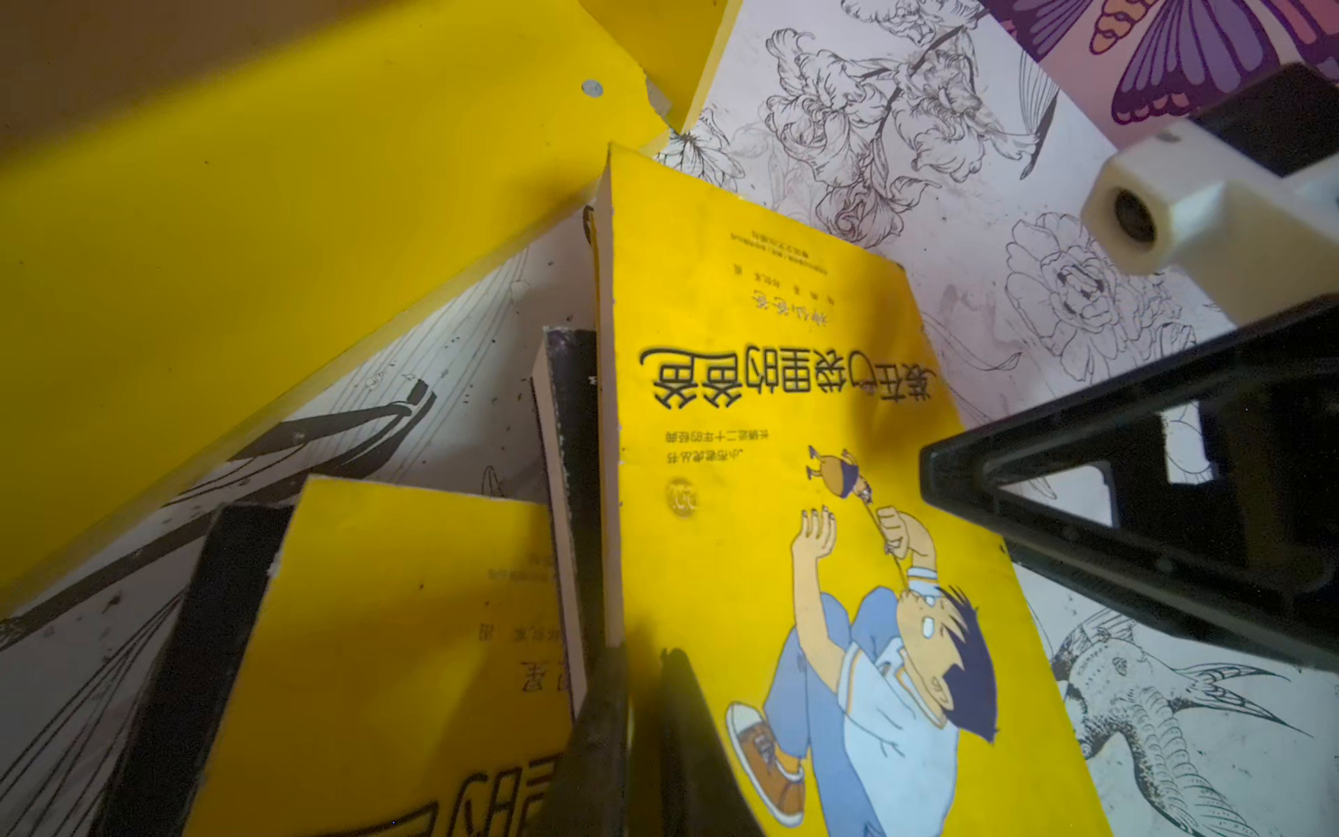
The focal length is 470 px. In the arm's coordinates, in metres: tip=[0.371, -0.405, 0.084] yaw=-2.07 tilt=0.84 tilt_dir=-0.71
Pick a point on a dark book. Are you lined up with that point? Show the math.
Dark book: at (565, 364)
Going straight down, the gripper lands at: (593, 646)
Offset right in the image ≈ -0.016 m
Offset up in the image ≈ 0.072 m
Image right, in the arm's axes = (cos(yaw), sin(yaw)) = (cos(-2.07), sin(-2.07)) = (-0.479, -0.878)
Image up, in the arm's axes = (-sin(yaw), cos(yaw)) = (0.878, -0.479)
Move = offset right · image right + offset up · image up = -0.016 · (-0.479, -0.878) + 0.072 · (0.878, -0.479) = (0.071, -0.020) m
Target = tip + move = (0.371, -0.405) + (0.071, -0.020) = (0.442, -0.425) m
Length of the move = √(0.071² + (-0.020)²) = 0.074 m
Lined up (within 0.02 m)? 0.074 ≥ 0.02, so no
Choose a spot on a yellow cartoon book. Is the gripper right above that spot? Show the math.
Yellow cartoon book: at (839, 605)
Going straight down, the gripper lands at: (593, 646)
Offset right in the image ≈ 0.058 m
Offset up in the image ≈ 0.012 m
Image right, in the arm's axes = (cos(yaw), sin(yaw)) = (cos(-2.07), sin(-2.07)) = (-0.479, -0.878)
Image up, in the arm's axes = (-sin(yaw), cos(yaw)) = (0.878, -0.479)
Move = offset right · image right + offset up · image up = 0.058 · (-0.479, -0.878) + 0.012 · (0.878, -0.479) = (-0.017, -0.057) m
Target = tip + move = (0.371, -0.405) + (-0.017, -0.057) = (0.354, -0.462) m
Length of the move = √((-0.017)² + (-0.057)²) = 0.059 m
Lined up (within 0.02 m)? 0.059 ≥ 0.02, so no
